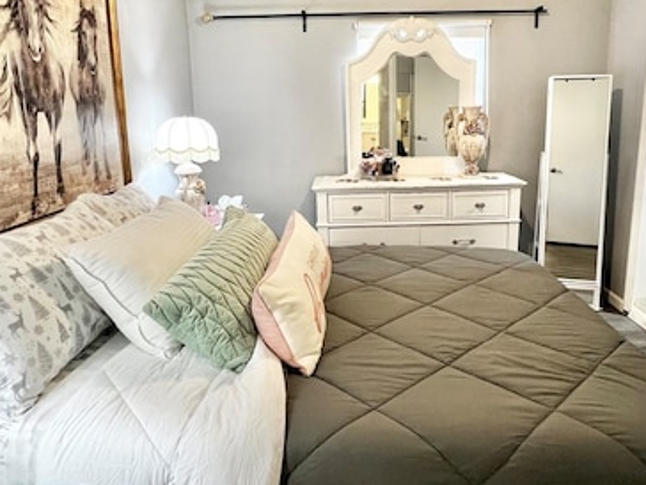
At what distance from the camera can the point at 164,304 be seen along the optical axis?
112 centimetres

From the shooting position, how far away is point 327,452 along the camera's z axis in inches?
39.8

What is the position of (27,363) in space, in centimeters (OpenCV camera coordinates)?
(-66, 26, 111)

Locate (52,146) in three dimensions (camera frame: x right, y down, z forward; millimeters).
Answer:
(-1011, -375, 1721)

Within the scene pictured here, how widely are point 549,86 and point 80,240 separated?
287 centimetres

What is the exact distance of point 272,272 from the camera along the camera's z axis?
1.37m

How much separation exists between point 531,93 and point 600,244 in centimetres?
115

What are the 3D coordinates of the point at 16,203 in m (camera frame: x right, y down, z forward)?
(-1.01, -0.14, 1.55)

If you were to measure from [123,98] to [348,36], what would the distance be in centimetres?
160

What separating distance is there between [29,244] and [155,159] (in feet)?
4.41

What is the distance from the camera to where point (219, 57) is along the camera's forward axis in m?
3.09

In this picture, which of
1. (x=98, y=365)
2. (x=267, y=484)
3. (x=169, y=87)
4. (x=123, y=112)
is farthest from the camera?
(x=169, y=87)

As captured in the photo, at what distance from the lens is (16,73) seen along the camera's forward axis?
1510 millimetres

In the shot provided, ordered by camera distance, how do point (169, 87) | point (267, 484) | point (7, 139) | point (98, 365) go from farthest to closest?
point (169, 87) > point (7, 139) > point (98, 365) > point (267, 484)

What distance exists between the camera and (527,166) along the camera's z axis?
317 centimetres

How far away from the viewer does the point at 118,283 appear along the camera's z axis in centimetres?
127

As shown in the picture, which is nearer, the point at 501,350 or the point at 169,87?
the point at 501,350

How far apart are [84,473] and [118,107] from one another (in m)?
1.69

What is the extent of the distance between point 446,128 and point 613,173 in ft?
3.92

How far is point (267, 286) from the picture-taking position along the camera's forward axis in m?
1.27

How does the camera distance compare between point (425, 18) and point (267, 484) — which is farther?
point (425, 18)

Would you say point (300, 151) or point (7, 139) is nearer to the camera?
point (7, 139)

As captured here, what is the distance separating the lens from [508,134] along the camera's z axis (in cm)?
312
